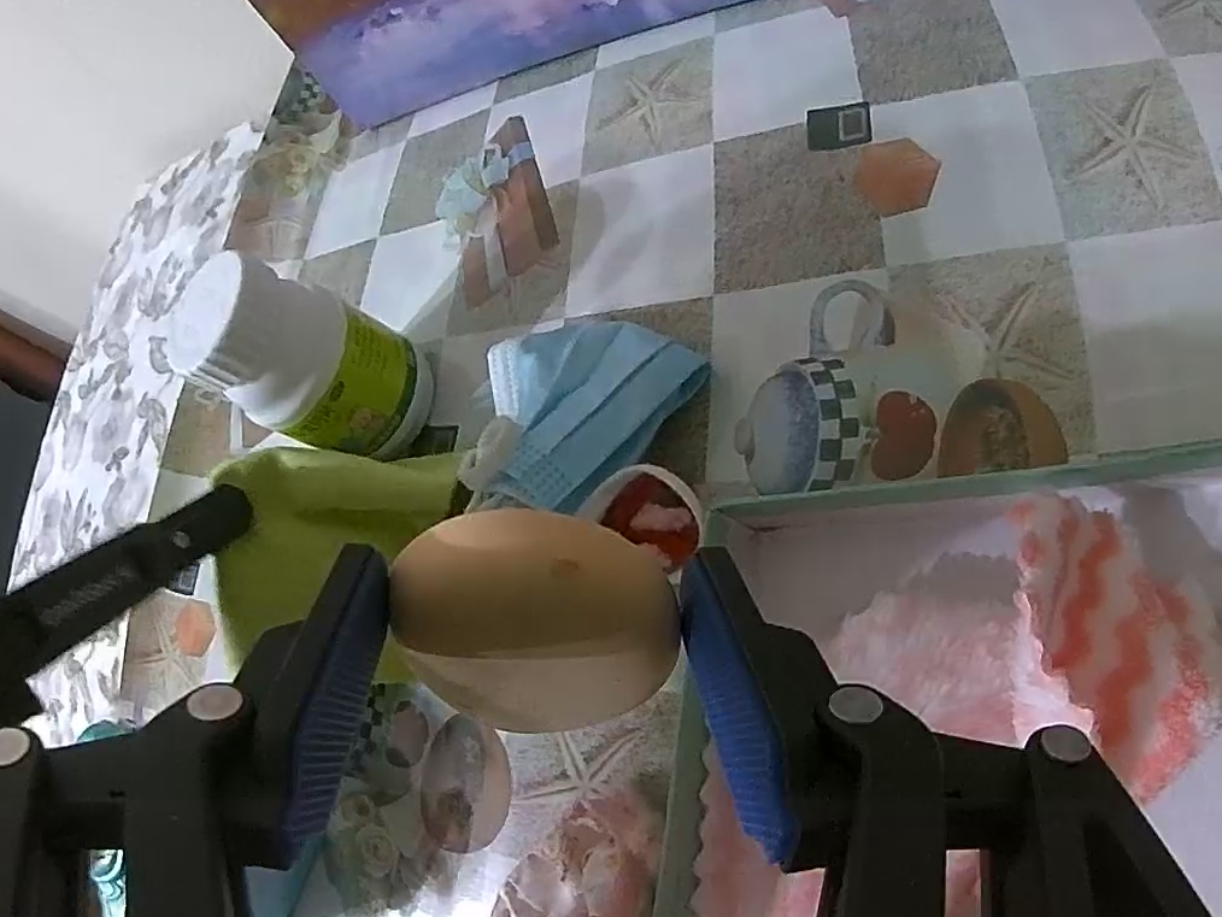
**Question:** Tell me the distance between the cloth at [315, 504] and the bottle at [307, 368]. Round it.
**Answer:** 5 centimetres

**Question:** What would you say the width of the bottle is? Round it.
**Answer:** 6 centimetres

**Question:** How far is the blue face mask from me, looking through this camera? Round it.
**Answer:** 22 centimetres

